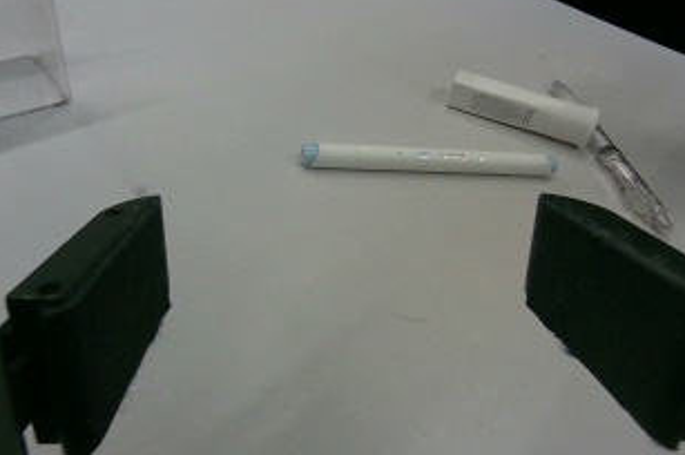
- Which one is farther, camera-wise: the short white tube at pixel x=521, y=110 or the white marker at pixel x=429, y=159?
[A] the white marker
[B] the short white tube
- B
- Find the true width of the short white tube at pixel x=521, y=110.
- 2.3 cm.
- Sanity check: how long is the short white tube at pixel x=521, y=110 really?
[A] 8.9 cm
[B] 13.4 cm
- A
